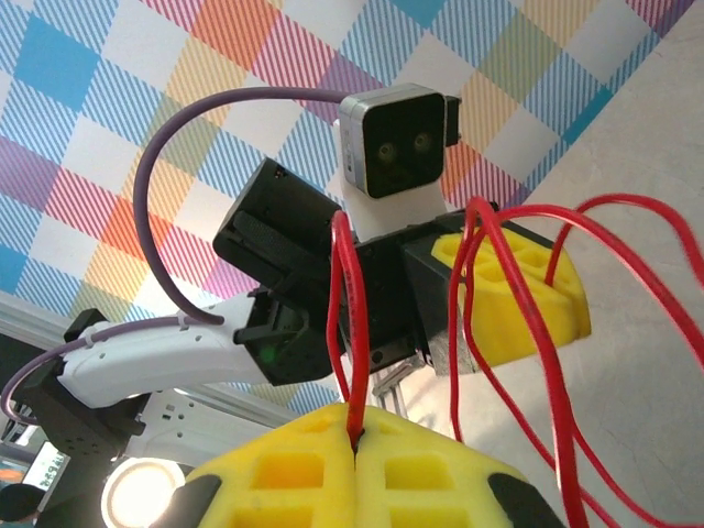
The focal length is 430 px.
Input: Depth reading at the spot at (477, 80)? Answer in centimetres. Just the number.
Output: 61.1
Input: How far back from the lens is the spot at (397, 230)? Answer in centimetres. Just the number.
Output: 21.6
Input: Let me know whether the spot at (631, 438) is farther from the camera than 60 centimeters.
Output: No.
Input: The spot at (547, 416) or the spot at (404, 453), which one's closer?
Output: spot at (404, 453)
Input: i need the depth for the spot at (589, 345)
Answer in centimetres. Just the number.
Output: 42.7
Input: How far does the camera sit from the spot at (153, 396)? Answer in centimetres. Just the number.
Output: 43.7
